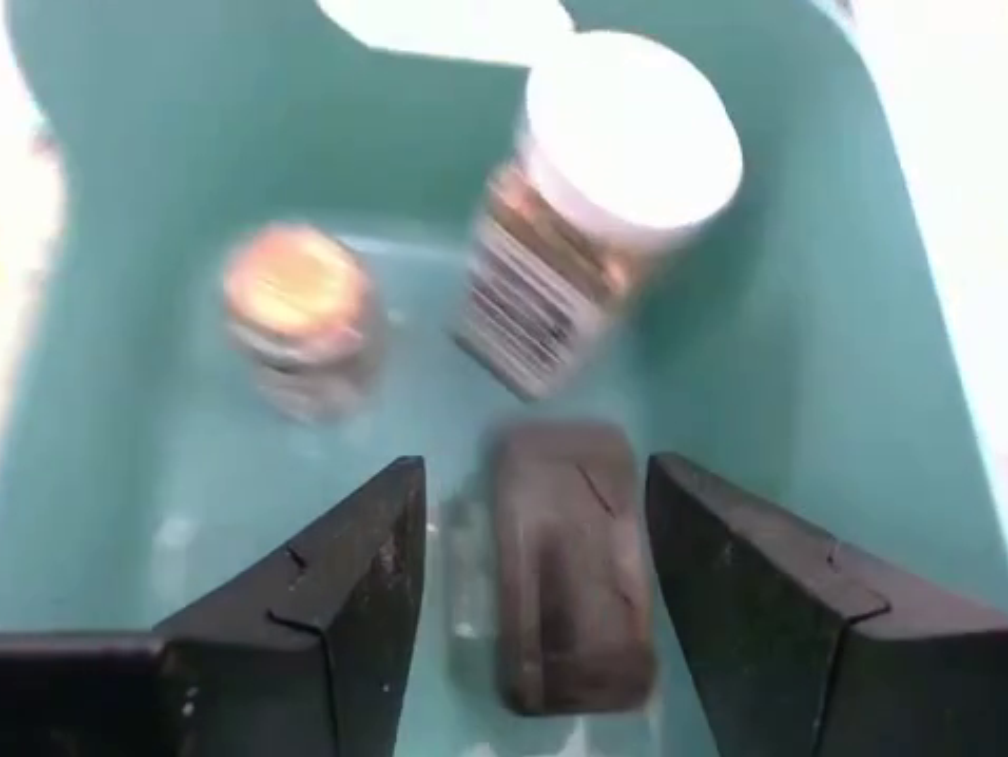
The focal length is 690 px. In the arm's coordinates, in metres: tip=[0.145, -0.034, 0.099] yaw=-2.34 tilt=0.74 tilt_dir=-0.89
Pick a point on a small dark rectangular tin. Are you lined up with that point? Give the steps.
Small dark rectangular tin: pixel (564, 557)
Where the gripper would land if lowered straight down: (493, 550)
Offset right in the image: about 0.017 m
Offset up in the image: about -0.002 m
Image right, in the arm's axes = (cos(yaw), sin(yaw)) = (cos(-2.34), sin(-2.34)) = (-0.696, -0.718)
Image up, in the arm's axes = (-sin(yaw), cos(yaw)) = (0.718, -0.696)
Move = offset right * image right + offset up * image up = 0.017 * (-0.696, -0.718) + (-0.002) * (0.718, -0.696) = (-0.013, -0.011) m
Goal = tip + move = (0.145, -0.034) + (-0.013, -0.011) = (0.132, -0.045) m
Length of the move = sqrt((-0.013)^2 + (-0.011)^2) = 0.017 m
Lined up (within 0.02 m)? 0.017 < 0.02, so yes
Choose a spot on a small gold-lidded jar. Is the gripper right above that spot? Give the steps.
Small gold-lidded jar: pixel (302, 298)
Where the gripper would land if lowered straight down: (493, 550)
Offset right in the image: about -0.051 m
Offset up in the image: about 0.056 m
Image right, in the arm's axes = (cos(yaw), sin(yaw)) = (cos(-2.34), sin(-2.34)) = (-0.696, -0.718)
Image up, in the arm's axes = (-sin(yaw), cos(yaw)) = (0.718, -0.696)
Move = offset right * image right + offset up * image up = -0.051 * (-0.696, -0.718) + 0.056 * (0.718, -0.696) = (0.076, -0.002) m
Goal = tip + move = (0.145, -0.034) + (0.076, -0.002) = (0.221, -0.036) m
Length of the move = sqrt(0.076^2 + (-0.002)^2) = 0.076 m
Lined up (within 0.02 m)? 0.076 >= 0.02, so no
